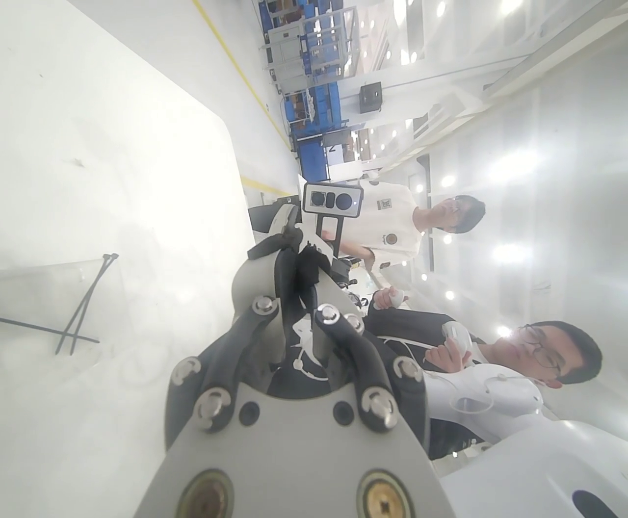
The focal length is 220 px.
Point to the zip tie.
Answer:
[84,305]

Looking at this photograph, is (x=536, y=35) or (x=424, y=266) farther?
(x=424, y=266)

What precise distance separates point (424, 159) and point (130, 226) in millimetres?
6766

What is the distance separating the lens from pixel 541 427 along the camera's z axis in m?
0.319

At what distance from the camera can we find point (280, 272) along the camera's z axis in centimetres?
11.2

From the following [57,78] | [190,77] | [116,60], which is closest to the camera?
[57,78]

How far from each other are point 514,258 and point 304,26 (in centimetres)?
575.4

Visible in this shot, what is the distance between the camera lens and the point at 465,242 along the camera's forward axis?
16.283 feet

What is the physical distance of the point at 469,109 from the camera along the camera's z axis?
438.7 centimetres

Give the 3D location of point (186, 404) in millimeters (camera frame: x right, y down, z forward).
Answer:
(-33, 42, 63)

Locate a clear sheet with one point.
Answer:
[45,280]

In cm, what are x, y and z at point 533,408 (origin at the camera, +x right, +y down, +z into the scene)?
(41.9, 27.4, 39.6)

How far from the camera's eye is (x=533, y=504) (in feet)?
0.800

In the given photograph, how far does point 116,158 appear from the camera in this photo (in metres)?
0.286

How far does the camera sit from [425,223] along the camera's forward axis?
1.064m

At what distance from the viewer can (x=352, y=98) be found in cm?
466.6

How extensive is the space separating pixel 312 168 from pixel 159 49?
428.6cm

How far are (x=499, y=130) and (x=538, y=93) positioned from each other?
0.645m

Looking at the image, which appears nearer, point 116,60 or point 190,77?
point 116,60
